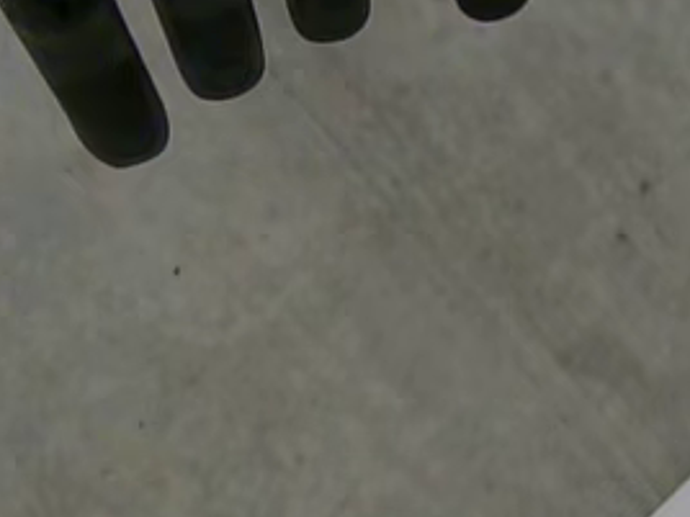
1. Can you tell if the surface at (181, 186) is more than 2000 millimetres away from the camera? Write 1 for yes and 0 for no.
0
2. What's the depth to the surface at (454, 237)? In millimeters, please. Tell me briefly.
660 millimetres.
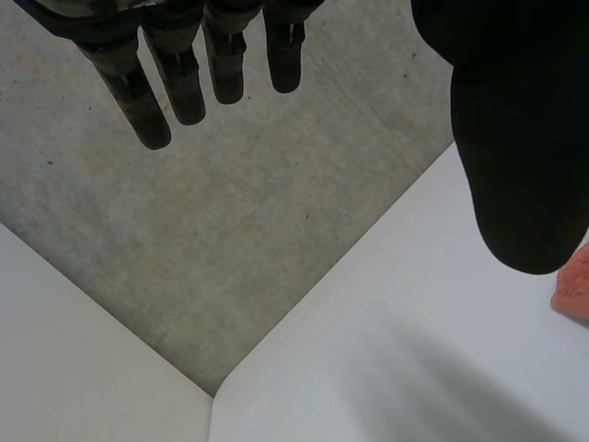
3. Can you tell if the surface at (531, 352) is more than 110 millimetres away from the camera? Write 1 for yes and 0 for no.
1
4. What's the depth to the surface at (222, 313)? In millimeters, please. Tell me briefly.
656 millimetres.
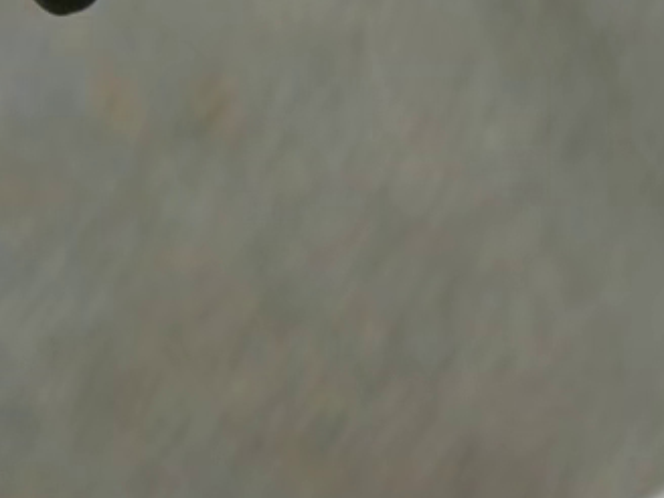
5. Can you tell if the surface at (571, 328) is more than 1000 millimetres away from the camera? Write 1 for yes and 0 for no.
0
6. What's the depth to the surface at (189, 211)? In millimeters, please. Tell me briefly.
552 millimetres.
